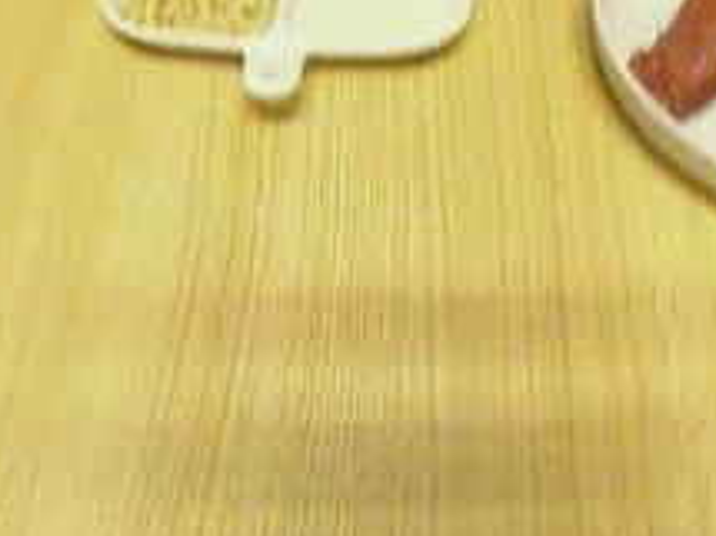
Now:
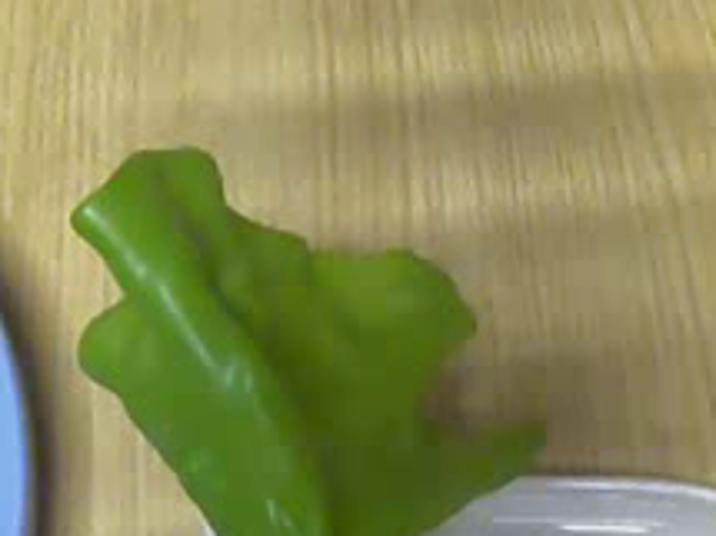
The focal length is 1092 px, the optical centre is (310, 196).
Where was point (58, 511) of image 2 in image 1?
out of view
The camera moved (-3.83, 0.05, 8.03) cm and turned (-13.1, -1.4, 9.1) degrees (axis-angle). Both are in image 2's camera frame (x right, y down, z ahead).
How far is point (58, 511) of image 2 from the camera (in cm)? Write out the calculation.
In image 1: out of view, so can't triangulate
Estimated depth ≈ 24.0 cm
